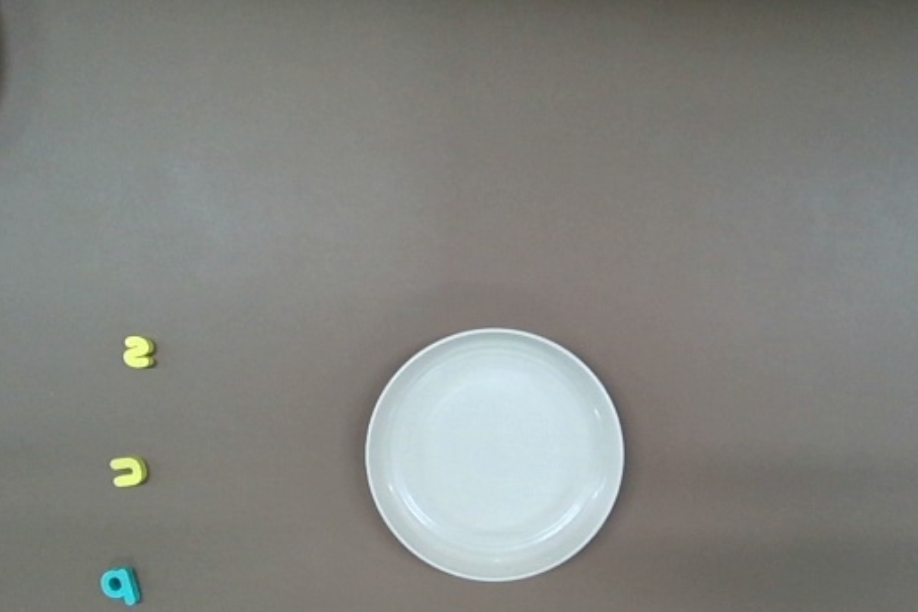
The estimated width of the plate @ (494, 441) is 20cm.
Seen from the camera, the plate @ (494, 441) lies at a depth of 55cm.
